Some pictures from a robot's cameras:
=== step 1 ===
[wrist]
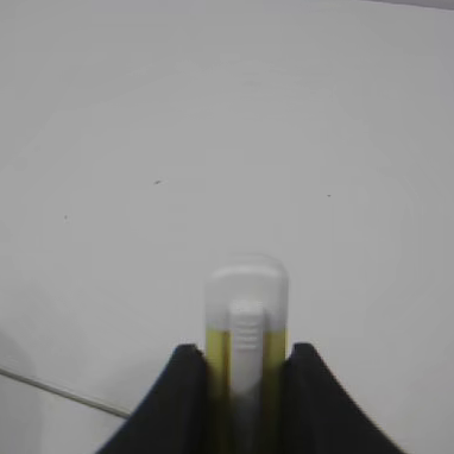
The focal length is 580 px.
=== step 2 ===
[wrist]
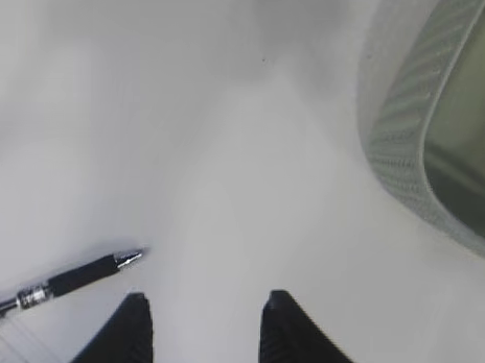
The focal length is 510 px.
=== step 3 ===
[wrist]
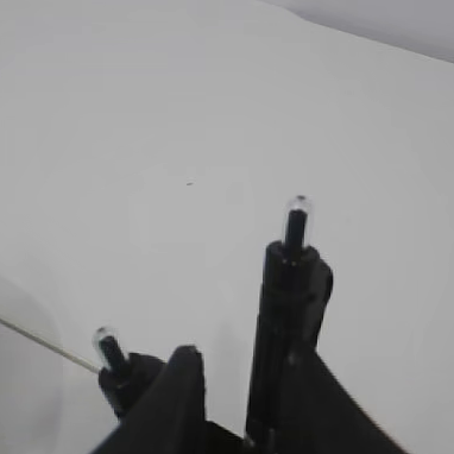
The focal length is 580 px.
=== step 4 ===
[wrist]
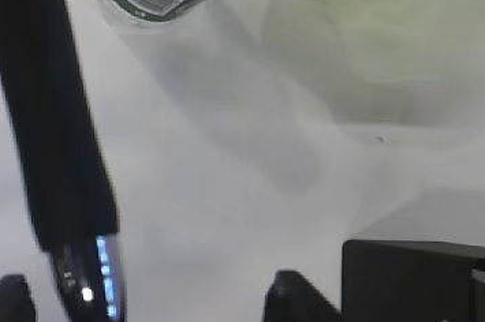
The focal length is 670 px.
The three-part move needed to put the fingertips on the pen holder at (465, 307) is 144 mm right, 115 mm down and 142 mm forward.
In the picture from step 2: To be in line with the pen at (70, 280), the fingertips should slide 71 mm left.
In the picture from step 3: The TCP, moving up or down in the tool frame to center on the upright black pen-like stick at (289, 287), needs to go 16 mm up.
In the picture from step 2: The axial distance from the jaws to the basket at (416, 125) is 107 mm.
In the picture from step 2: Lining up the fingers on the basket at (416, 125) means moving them 91 mm right and 12 mm up.
